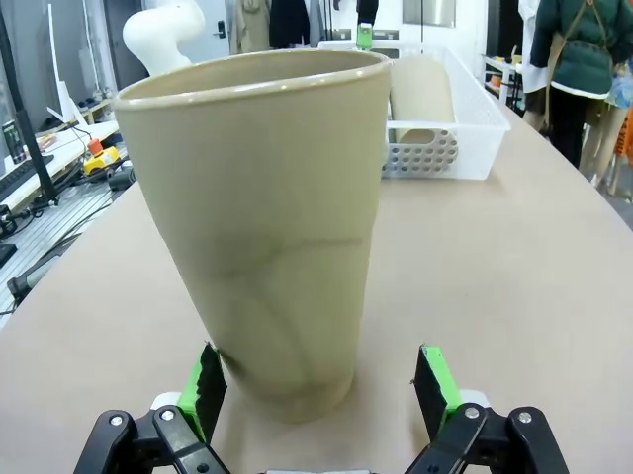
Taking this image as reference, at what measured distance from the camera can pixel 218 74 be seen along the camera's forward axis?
131 millimetres

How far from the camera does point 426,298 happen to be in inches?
9.16

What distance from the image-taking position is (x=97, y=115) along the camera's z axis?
8.888 feet

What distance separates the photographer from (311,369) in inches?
5.47

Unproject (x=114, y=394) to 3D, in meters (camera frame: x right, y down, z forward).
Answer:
(-0.123, 0.087, 0.180)

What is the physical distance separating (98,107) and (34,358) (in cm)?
315.4

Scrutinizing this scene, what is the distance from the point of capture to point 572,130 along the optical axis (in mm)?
1439

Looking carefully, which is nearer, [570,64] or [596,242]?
[596,242]

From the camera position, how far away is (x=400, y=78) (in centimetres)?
37.7

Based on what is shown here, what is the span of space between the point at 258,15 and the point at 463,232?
3.878 meters

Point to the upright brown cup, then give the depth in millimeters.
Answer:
(262,226), 91 millimeters

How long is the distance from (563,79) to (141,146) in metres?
1.879

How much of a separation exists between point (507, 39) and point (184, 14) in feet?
12.329

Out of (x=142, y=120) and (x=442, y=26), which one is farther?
(x=442, y=26)

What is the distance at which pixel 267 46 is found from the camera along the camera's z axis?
3412mm

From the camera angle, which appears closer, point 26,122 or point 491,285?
point 491,285

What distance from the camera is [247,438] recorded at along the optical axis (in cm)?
16.2

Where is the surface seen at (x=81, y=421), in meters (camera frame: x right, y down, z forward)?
(-0.141, 0.101, 0.163)
